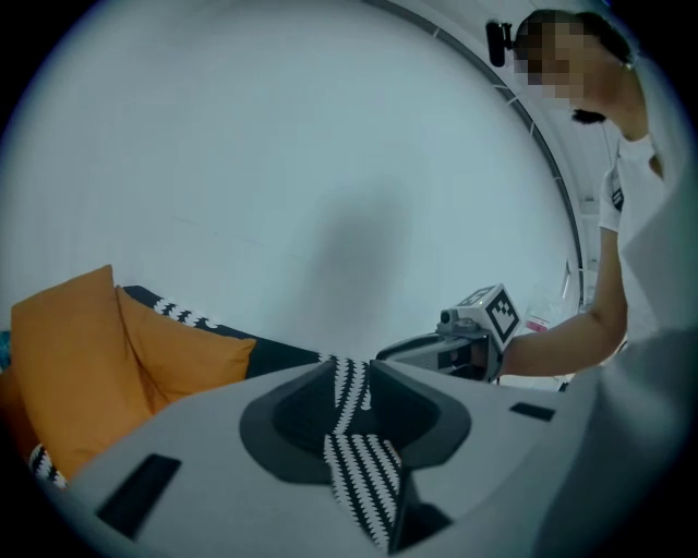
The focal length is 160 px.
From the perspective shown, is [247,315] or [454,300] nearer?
[247,315]

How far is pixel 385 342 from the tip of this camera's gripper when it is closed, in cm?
55.0

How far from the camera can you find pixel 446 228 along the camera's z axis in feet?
1.907

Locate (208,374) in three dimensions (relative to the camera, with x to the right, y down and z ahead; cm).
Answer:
(-34.2, 23.1, 29.7)

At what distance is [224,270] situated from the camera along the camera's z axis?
0.445m

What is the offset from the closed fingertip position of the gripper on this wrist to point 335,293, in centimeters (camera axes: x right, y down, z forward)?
(-5.3, -0.9, 42.8)

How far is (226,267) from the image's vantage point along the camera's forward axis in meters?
0.445

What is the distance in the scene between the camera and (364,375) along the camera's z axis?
0.541m

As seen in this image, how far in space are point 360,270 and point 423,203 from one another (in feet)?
1.137

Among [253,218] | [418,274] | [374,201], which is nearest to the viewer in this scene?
[253,218]

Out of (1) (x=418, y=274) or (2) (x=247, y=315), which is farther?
(1) (x=418, y=274)

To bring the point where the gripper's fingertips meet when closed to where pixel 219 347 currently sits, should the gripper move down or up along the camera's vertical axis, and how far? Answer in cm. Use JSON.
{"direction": "down", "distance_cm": 11.6}

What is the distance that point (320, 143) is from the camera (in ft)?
1.425

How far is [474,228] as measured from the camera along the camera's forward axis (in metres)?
0.613

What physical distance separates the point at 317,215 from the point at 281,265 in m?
0.190

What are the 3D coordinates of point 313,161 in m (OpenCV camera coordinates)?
(-0.110, -0.371, 0.444)

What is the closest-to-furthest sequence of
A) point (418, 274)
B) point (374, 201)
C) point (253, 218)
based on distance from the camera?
point (253, 218), point (374, 201), point (418, 274)

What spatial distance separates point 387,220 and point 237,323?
61.2cm

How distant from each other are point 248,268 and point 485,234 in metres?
0.993

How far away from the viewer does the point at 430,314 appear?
0.631m

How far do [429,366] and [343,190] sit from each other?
51.0 cm

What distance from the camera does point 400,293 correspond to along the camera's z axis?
1.921 ft

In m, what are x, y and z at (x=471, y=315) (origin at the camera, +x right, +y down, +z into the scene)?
(0.153, 0.044, 0.176)

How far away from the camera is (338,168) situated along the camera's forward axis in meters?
0.464

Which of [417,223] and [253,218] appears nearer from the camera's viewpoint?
[253,218]

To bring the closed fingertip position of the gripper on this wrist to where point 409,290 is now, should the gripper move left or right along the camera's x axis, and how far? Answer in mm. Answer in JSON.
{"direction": "right", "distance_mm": 217}

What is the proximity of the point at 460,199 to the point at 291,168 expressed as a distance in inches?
26.00
